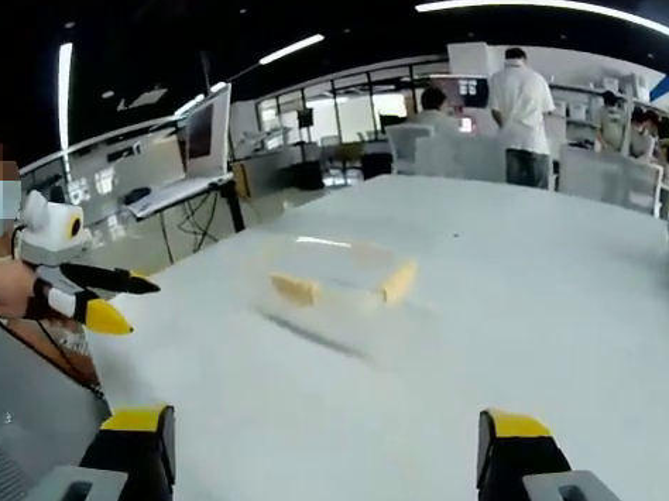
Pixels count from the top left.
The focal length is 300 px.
Work out how far the point at (535, 119) is from the camera's viewpoint. I need it in meters. Tell me briefly.
The point at (535, 119) sits about 2.0m away.
Say the depth of the point at (139, 244). I need it in meters. Tell me briefly.
The depth is 3.2m.
Estimate how far from the lens the point at (329, 130) is. I need it in meters. Tell me briefly.
Depth: 5.2m.
Would the point at (240, 425) be more than 0.1m from the camera in this shot?
yep
So which is further, the point at (316, 226) or the point at (330, 373)? Tell me briefly.
The point at (316, 226) is further.
Now find how far the point at (139, 244) is from the point at (329, 130). I need it in meters. Tell me briefly.
Roughly 3.7m.
Compute the norm of the vector from the point at (330, 373) to the point at (240, 425). I need it in meters. Tell me briefly.
About 0.1m.
